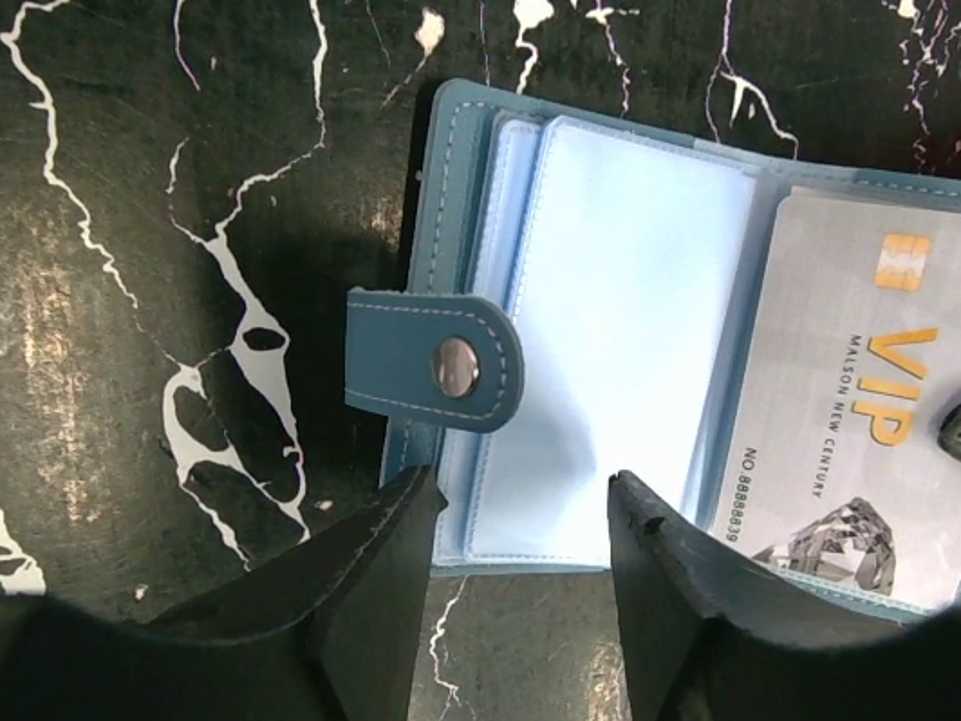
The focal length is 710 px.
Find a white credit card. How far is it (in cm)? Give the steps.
Position in the image: (898, 313)
Edges: (846, 589), (928, 211)
Span in the image = sqrt((928 - 846)^2 + (589 - 211)^2) = 387 px
Real span ≈ 8.6 cm
Distance from the camera = focal length * real span / span in the image = 710 * 8.6 / 387 = 15.8 cm
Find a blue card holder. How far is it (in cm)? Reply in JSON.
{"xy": [490, 134], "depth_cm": 13.4}
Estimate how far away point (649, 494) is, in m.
0.126
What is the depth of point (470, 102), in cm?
13.3
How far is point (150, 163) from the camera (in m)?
0.120
